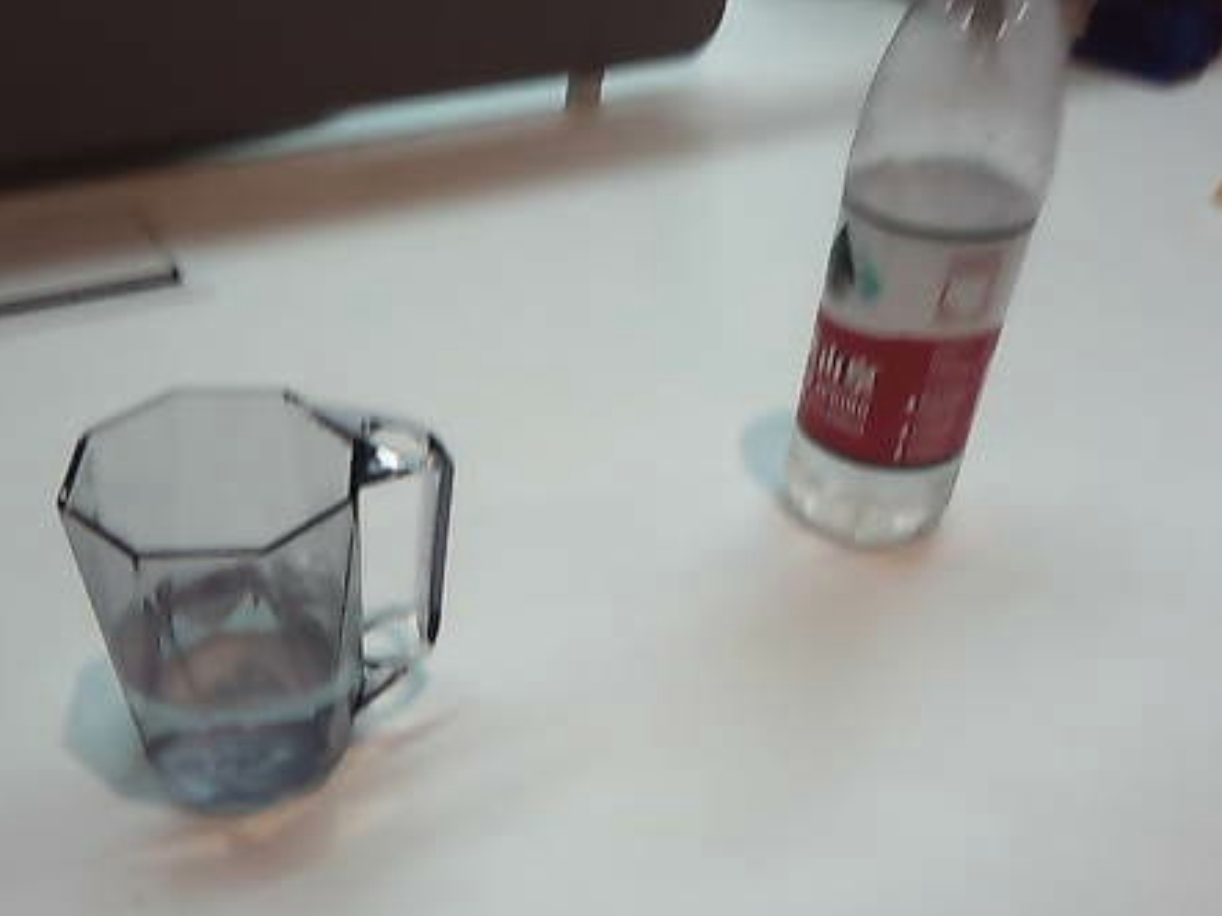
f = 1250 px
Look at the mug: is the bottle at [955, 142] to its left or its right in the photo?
right
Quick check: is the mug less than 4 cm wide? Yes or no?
no
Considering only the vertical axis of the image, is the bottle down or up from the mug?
up
